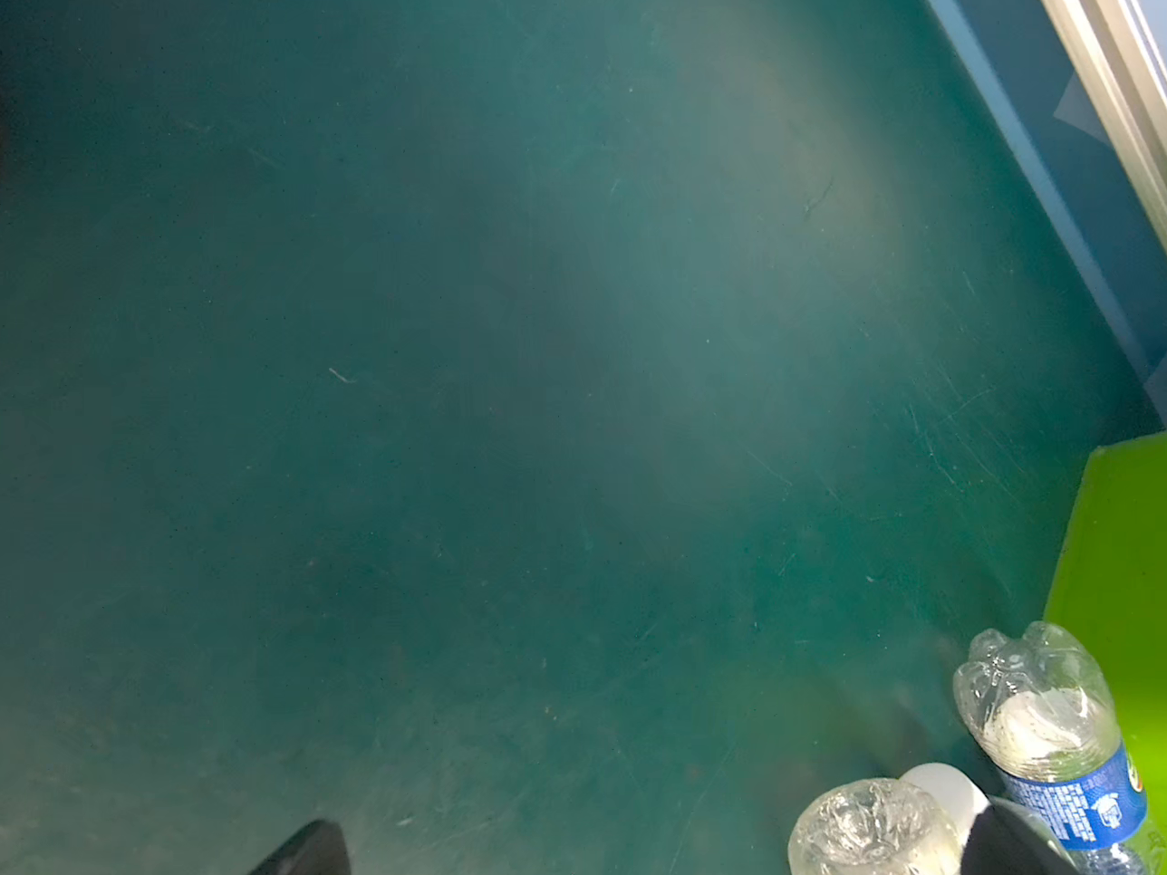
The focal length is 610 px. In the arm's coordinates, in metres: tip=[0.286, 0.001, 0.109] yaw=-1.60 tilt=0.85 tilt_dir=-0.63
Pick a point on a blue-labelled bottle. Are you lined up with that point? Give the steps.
Blue-labelled bottle: pixel (1034, 692)
Going straight down, the gripper lands at: (453, 735)
Offset right in the picture ≈ 0.236 m
Offset up in the picture ≈ 0.002 m
Picture right, in the arm's axes = (cos(yaw), sin(yaw)) = (cos(-1.60), sin(-1.60)) = (-0.029, -1.000)
Picture up, in the arm's axes = (-sin(yaw), cos(yaw)) = (1.000, -0.029)
Move = offset right × picture right + offset up × picture up = 0.236 × (-0.029, -1.000) + 0.002 × (1.000, -0.029) = (-0.005, -0.236) m
Goal = tip + move = (0.286, 0.001) + (-0.005, -0.236) = (0.281, -0.235) m
Length of the move = √((-0.005)² + (-0.236)²) = 0.236 m
Lined up (within 0.02 m)? 0.236 ≥ 0.02, so no
